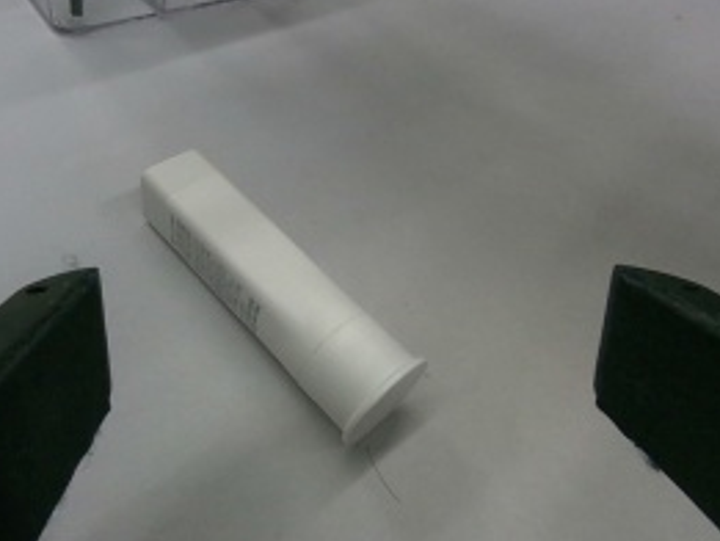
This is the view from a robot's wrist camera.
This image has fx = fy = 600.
Teleop here, how wide is the white tube at pixel <274, 291> so I can set the jaws, in cm?
=> 2.3 cm
How far from the camera would you say the white tube at pixel <274, 291> is, in cm?
=> 14.3 cm
How long is the white tube at pixel <274, 291> from one end to the other, in cm?
=> 8.9 cm
